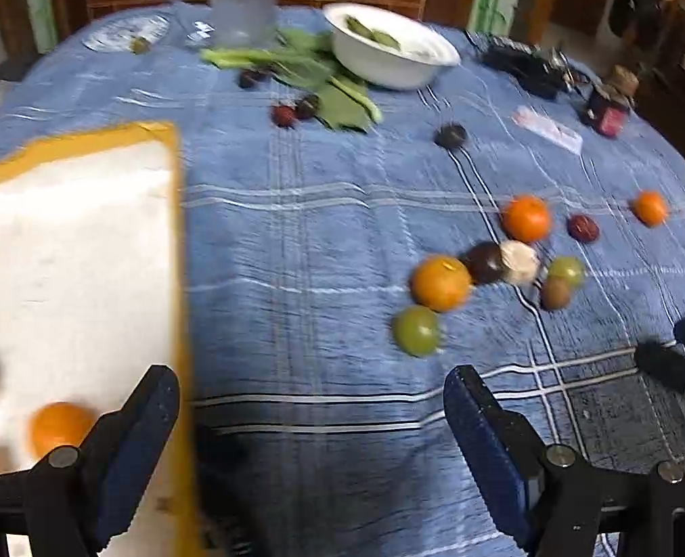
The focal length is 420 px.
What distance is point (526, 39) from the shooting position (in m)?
1.06

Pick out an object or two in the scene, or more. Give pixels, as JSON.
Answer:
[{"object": "yellow-rimmed white foam tray", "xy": [172, 236]}]

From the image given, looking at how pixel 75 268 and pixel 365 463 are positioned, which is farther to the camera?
pixel 75 268

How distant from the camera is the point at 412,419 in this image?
19.6 centimetres

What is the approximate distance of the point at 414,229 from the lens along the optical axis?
279mm

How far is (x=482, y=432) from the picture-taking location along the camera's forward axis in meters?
0.09

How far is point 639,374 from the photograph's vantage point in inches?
8.82

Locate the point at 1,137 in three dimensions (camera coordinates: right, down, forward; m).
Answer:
(-0.330, -0.134, 0.286)

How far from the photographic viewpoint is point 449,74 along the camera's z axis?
18.03 inches

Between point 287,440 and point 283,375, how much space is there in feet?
0.11

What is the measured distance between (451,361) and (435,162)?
18.3 cm

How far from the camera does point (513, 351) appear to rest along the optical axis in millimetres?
228

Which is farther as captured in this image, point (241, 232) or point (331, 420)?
point (241, 232)

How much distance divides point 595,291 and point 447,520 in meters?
0.20

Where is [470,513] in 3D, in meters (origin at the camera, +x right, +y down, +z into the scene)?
(0.062, 0.111, 0.168)

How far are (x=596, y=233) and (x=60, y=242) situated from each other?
1.310 feet

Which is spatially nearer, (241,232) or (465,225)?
(241,232)

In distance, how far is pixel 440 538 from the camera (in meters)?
0.16
